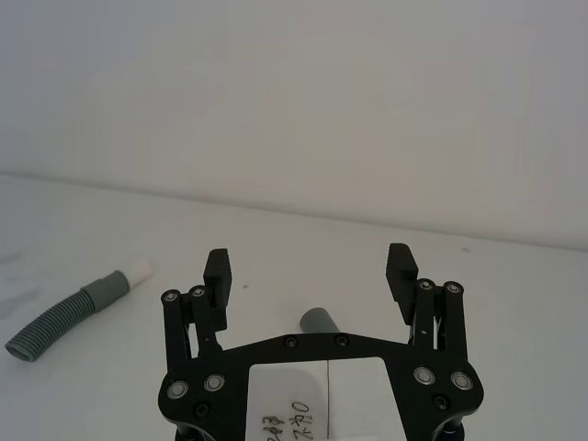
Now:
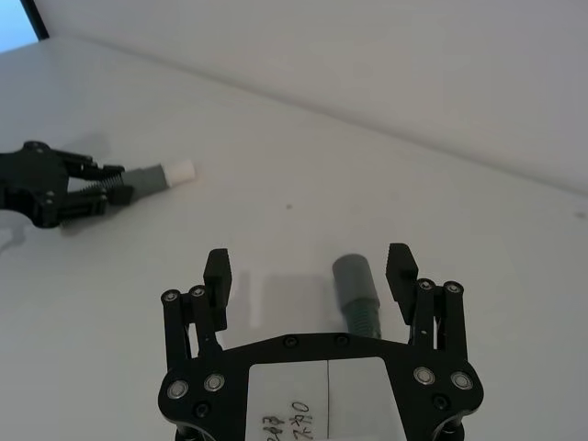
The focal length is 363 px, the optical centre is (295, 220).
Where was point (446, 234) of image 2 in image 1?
[373, 271]
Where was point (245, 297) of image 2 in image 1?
hidden
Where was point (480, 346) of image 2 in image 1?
hidden
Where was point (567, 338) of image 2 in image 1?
[482, 331]
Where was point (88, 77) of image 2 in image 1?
[1, 181]
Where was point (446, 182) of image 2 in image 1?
[362, 230]
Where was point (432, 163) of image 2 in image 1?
[347, 217]
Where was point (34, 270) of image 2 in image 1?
out of view
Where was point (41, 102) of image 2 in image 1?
out of view
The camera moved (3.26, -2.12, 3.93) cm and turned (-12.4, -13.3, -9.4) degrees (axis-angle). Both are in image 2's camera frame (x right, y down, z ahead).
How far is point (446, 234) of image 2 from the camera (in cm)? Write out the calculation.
Match in image 1: (373, 271)
Lens distortion: small
With the camera's turn undone = (373, 271) rotated by (12.4, 13.3, 9.4) degrees = (462, 213)
Disparity in y = 213 − 234 = -21 px
Pixels from centre = 213 − 220 = -7 px
Depth = (focal length × move down − pixels from centre × move ahead) ÷ disparity = (363 × (-2.12) − (-7) × 3.93) ÷ (-21) = (-769.56 − (-27.51)) ÷ (-21) = -742.05 ÷ (-21) = 35.3 cm
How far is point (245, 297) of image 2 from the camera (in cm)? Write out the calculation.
Match in image 1: hidden, so can't triangulate
Estimated depth ≈ 30.0 cm
